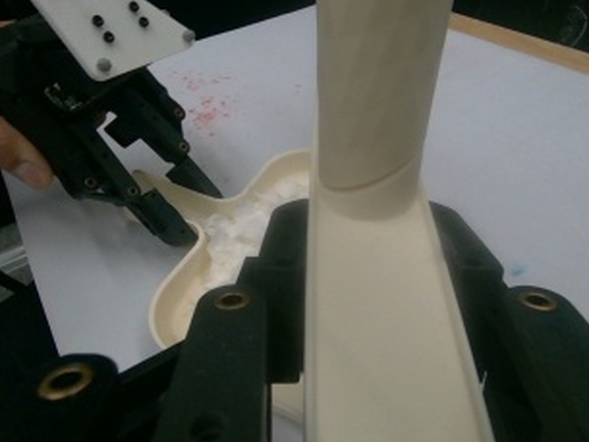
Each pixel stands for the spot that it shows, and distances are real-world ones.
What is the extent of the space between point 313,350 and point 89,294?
0.221 meters

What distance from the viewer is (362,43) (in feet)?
0.237

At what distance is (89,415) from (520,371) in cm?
5.9

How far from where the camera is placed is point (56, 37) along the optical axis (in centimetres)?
20.0

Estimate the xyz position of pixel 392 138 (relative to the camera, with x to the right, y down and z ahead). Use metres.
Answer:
(0.020, -0.017, 0.085)

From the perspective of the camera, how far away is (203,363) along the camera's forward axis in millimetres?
58

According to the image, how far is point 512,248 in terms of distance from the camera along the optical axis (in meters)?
0.246

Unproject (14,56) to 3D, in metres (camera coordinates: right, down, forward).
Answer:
(-0.130, -0.076, 0.205)

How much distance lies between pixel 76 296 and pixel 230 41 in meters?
0.375

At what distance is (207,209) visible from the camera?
0.276m

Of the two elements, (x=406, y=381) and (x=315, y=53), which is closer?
(x=406, y=381)

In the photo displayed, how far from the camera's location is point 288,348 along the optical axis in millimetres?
77

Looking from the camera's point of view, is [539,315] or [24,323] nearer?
[539,315]

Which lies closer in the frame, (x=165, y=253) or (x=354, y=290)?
(x=354, y=290)

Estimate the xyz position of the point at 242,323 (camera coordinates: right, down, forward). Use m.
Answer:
(-0.008, 0.016, 0.066)

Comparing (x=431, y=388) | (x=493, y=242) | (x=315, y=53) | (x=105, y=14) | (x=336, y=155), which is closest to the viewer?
(x=431, y=388)

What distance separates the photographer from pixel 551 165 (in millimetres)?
299

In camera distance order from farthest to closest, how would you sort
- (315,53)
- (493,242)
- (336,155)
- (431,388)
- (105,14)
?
(315,53)
(493,242)
(105,14)
(336,155)
(431,388)

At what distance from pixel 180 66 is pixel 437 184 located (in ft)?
1.061

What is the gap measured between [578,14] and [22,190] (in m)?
1.939

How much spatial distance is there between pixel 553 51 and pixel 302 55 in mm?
298

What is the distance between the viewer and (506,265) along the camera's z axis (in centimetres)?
23.8

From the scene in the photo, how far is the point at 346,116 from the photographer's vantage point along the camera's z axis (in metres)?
0.083
